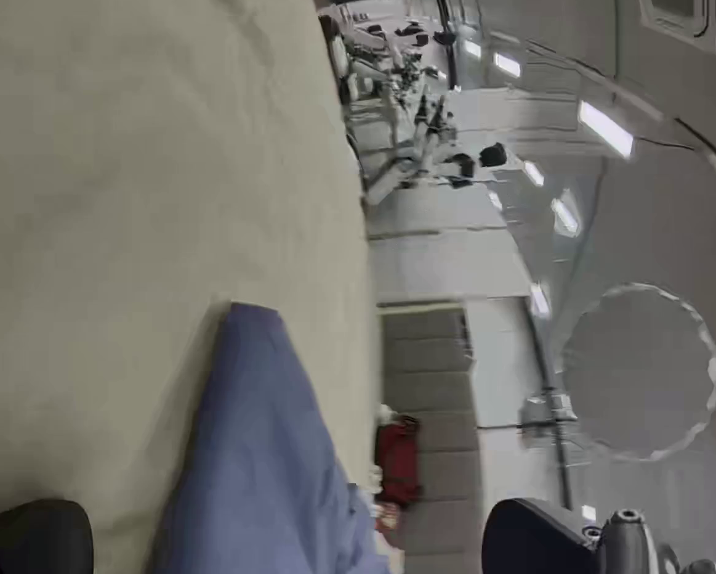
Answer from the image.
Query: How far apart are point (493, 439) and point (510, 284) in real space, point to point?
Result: 4.89 m
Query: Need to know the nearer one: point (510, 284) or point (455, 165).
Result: point (455, 165)
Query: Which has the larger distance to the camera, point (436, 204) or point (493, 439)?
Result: point (493, 439)
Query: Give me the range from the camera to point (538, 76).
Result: 6.08 m
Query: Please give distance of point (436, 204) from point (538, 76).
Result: 5.01 m
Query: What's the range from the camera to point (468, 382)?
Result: 1.24 m
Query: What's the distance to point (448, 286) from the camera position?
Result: 3.13 m
